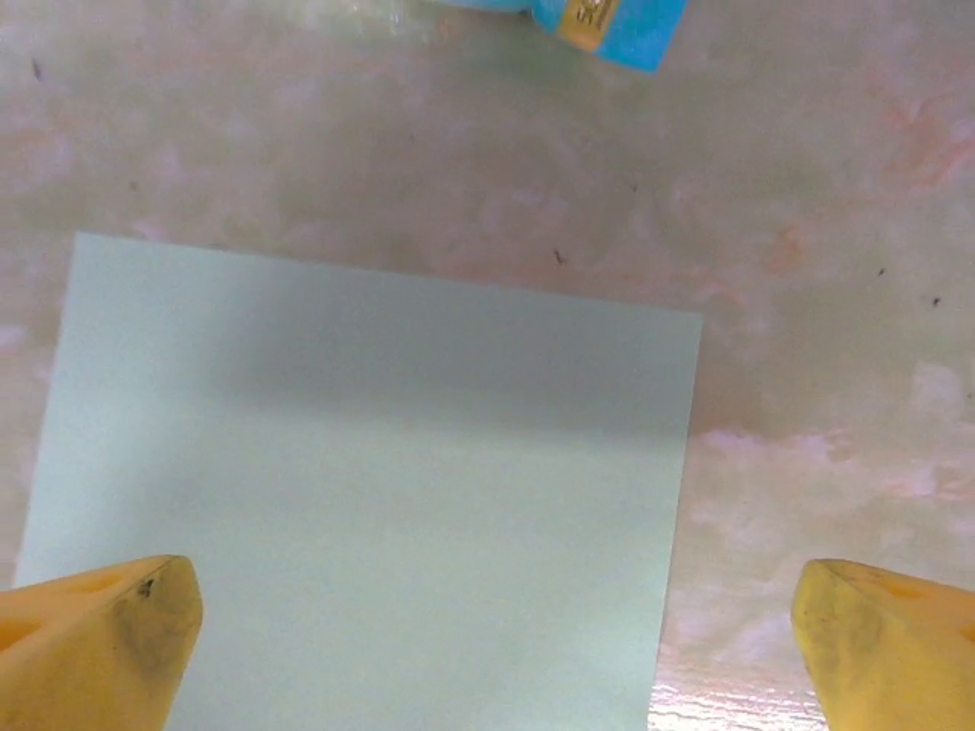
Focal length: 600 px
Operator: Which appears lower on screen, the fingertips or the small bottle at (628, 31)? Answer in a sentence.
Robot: The fingertips are lower in the picture.
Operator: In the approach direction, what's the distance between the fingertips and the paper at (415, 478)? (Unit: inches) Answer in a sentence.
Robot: The remaining forward travel before the fingers are even with the paper at (415, 478) is 2.7in.
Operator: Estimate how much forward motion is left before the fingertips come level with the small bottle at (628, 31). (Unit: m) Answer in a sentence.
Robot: The axial distance from the jaws to the small bottle at (628, 31) is 0.118m.
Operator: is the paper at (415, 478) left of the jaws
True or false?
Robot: True.
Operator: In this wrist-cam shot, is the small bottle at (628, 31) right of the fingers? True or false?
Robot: True.
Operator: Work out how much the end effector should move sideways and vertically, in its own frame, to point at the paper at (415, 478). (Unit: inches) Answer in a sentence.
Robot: The sideways and vertical offset from the gripper's axis to the paper at (415, 478) is 0.9in to the left and 1.7in down.
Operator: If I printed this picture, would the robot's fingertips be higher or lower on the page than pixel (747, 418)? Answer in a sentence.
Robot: In the picture, the robot's fingertips appear lower than pixel (747, 418).
